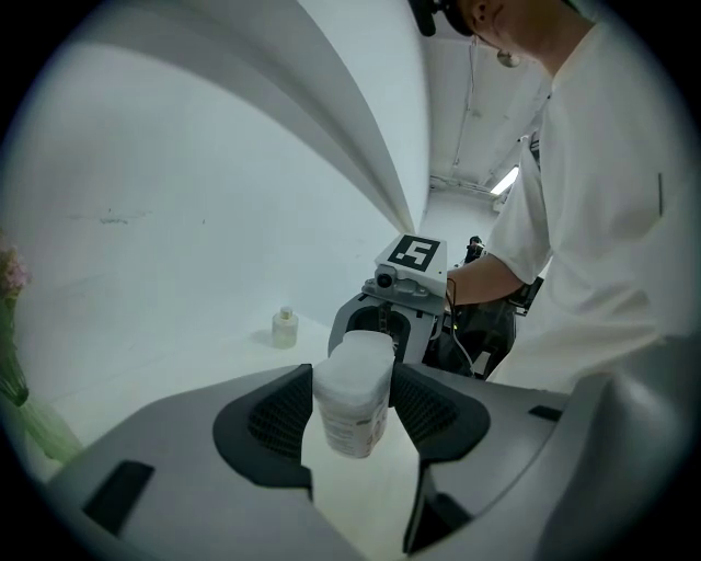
**Is it more than 10 centimetres from the camera to the surface at 440,423? Yes or no?**
No.

**Estimate how far the surface at 440,423 lies from the surface at 408,340 in the physical scene.**
9.6 centimetres.

**Measure the surface at 214,243 to the surface at 329,185, straight line.**
47.0 centimetres.

**What is the distance between the camera and the surface at 459,151?**
206.6 centimetres.

**From where the camera sits, does the surface at 433,255 lie nearer than the surface at 214,243? Yes or no?**
Yes.

**Can you see whether the surface at 264,230 or the surface at 408,340 is farther from the camera?**
The surface at 264,230.

